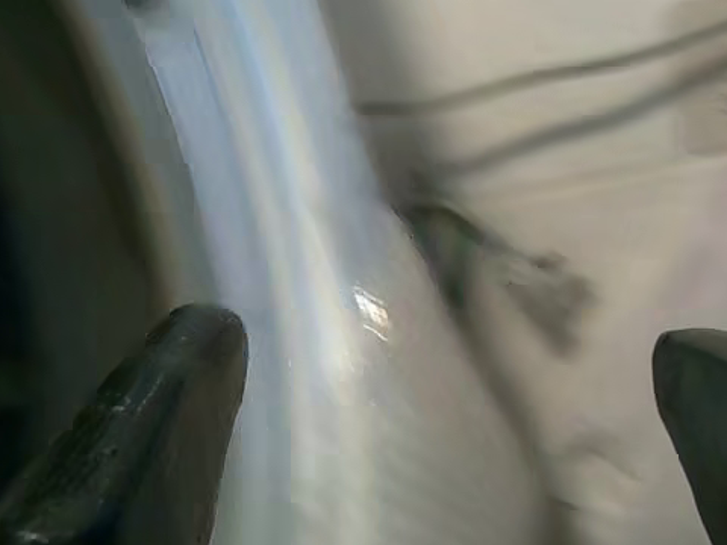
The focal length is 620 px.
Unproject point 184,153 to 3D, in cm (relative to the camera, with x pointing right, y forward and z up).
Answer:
(-5.3, 18.6, 3.5)

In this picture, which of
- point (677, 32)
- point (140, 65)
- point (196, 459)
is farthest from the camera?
point (677, 32)

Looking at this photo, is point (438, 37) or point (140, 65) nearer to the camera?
point (140, 65)

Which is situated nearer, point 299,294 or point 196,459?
point 196,459

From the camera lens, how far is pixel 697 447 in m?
0.08

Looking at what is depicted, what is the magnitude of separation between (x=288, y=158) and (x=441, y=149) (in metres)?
0.20

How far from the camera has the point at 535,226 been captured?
394mm

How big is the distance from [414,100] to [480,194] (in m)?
0.07

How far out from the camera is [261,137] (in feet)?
0.69

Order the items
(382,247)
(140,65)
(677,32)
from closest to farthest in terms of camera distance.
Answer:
1. (140,65)
2. (382,247)
3. (677,32)

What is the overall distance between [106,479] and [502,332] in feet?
1.26

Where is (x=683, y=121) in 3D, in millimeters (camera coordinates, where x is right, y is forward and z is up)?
(185, 346, 87)

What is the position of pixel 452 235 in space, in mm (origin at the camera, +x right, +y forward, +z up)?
(60, 413, 25)

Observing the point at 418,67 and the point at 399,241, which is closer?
the point at 399,241

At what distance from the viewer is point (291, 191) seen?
217 millimetres

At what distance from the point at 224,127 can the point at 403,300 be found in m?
0.10

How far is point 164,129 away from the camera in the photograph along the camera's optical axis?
181 mm

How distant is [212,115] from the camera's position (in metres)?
0.20

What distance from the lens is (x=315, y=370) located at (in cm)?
21.4

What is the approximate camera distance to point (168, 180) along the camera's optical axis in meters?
0.18

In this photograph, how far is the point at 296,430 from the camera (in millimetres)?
204

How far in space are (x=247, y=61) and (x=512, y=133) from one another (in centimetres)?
22.0

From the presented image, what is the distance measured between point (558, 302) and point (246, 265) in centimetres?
25.9
